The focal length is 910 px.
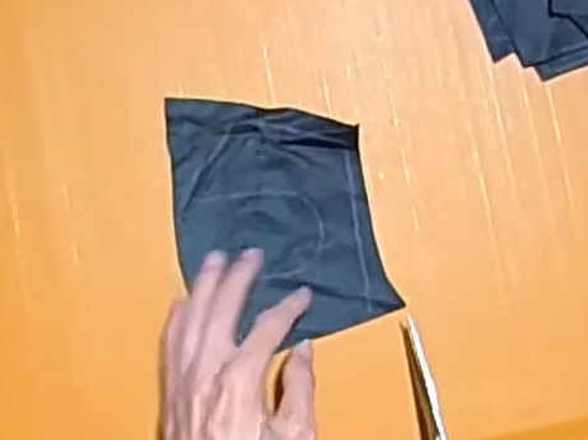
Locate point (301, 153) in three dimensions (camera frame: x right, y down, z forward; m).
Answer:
(0.006, -0.046, 0.632)

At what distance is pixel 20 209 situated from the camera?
638 millimetres

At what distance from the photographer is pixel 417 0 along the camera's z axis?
2.095ft

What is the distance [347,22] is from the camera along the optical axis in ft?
2.11

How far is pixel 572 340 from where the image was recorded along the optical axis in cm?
61.9

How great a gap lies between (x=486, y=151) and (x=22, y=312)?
33.7cm

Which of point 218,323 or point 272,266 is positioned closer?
point 218,323

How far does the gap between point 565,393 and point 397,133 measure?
0.693 feet

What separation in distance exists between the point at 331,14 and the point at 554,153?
18.7 cm

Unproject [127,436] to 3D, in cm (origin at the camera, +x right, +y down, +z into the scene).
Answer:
(-11.2, 14.6, 64.2)

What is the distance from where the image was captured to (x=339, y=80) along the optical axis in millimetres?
638

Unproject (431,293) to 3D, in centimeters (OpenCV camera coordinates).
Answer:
(9.5, 5.1, 62.3)

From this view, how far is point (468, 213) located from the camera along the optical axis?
629 millimetres

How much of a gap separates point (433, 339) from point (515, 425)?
0.256 ft

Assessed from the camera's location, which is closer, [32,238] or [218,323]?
[218,323]

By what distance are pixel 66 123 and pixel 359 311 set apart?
0.24 meters

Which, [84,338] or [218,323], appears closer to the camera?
[218,323]

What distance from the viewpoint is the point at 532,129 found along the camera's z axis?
63.0 centimetres

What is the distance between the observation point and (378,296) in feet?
2.04

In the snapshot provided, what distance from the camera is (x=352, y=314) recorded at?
62.4 centimetres

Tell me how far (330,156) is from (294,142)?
0.090 ft
